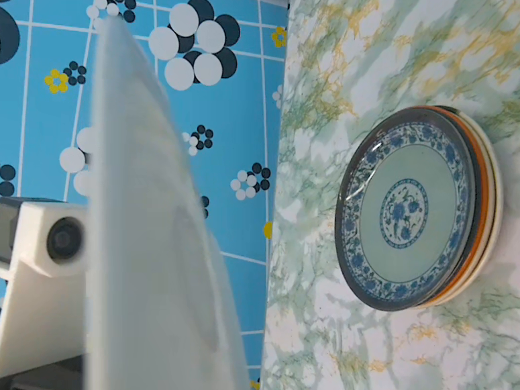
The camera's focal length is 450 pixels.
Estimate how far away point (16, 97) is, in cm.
61.2
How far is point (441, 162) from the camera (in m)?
0.322
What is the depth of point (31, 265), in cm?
20.7
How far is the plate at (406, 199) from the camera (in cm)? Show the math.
Actual size ≈ 14.4 cm
Opposite edges: (396, 309), (415, 107)
Size in the image = sqrt((415 - 396)^2 + (309 - 107)^2) = 203 px
Distance = focal length * actual size / size in the image = 450 * 14.4 / 203 = 31.9 cm
